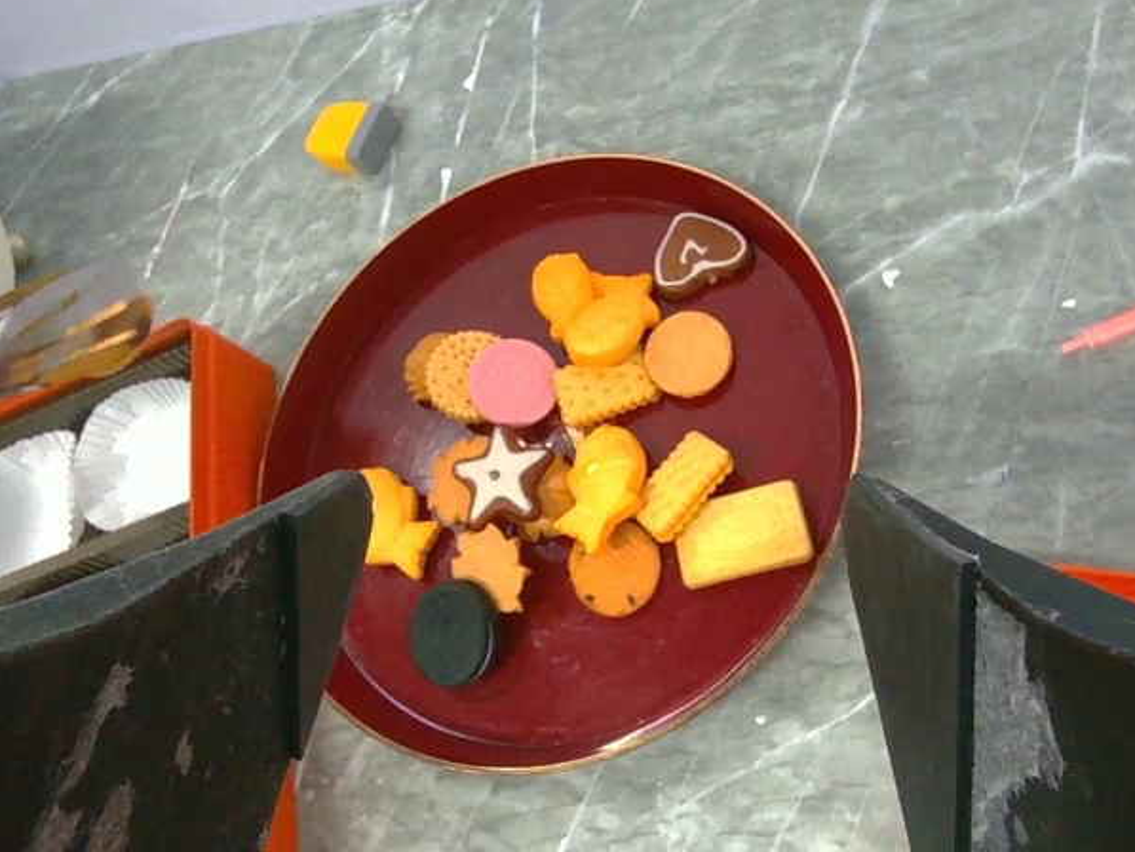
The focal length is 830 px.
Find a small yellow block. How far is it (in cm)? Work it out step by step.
Location: (350, 139)
Opposite edges: (334, 170), (368, 102)
Span in the image = sqrt((368 - 334)^2 + (170 - 102)^2) = 76 px
Real span ≈ 4.8 cm
Distance = focal length * real span / span in the image = 830 * 4.8 / 76 = 52.4 cm
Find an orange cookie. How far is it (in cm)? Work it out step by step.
Location: (691, 347)
Opposite edges: (657, 386), (719, 324)
Span in the image = sqrt((719 - 657)^2 + (386 - 324)^2) = 88 px
Real span ≈ 4.1 cm
Distance = focal length * real span / span in the image = 830 * 4.1 / 88 = 38.7 cm
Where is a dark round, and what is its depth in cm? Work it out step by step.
Location: (451, 622)
Opposite edges: (453, 580), (453, 687)
Span in the image = 687 - 580 = 107 px
Real span ≈ 4.4 cm
Distance = focal length * real span / span in the image = 830 * 4.4 / 107 = 34.1 cm
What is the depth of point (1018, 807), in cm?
8.2
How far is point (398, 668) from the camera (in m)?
0.38
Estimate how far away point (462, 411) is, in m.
0.40
